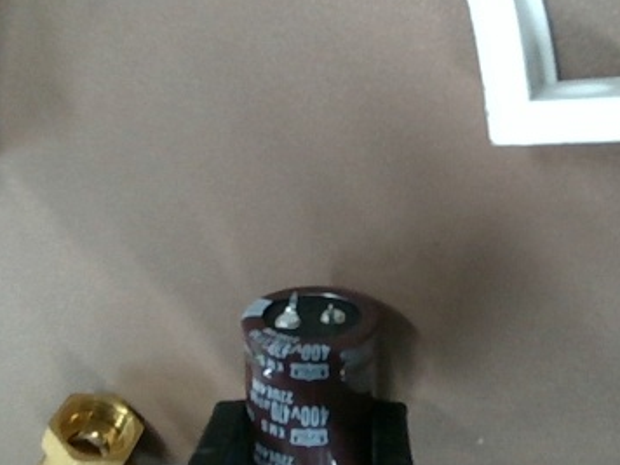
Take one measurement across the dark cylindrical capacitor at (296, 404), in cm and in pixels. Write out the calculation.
Actual span ≈ 2.6 cm
Opposite edges: (248, 404), (371, 404)
Apparent span = 371 - 248 = 123 px
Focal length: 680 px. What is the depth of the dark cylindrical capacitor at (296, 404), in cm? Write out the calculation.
Distance from the camera = focal length * actual span / apparent span = 680 * 2.6 / 123 = 14.4 cm
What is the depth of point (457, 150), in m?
0.14
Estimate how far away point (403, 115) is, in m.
0.15
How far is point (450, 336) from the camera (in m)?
0.16
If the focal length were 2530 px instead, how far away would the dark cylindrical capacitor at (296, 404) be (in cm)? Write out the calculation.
Distance from the camera = focal length * actual span / apparent span = 2530 * 2.6 / 123 = 53.5 cm
